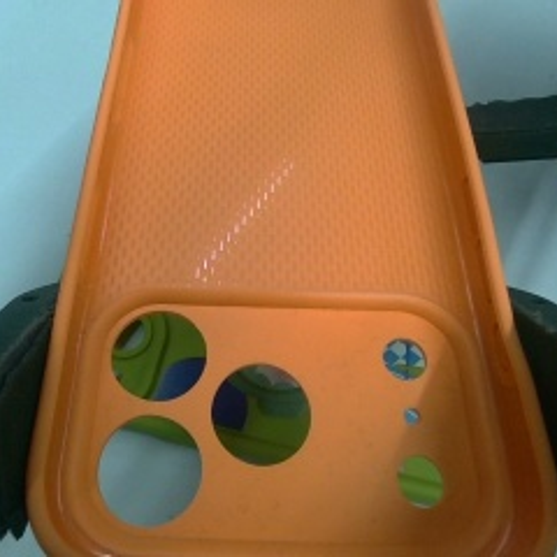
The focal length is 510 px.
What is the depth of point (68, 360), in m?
0.075
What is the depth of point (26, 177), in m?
0.200
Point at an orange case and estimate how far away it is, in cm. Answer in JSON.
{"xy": [281, 214], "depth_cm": 9.1}
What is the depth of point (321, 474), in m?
0.071
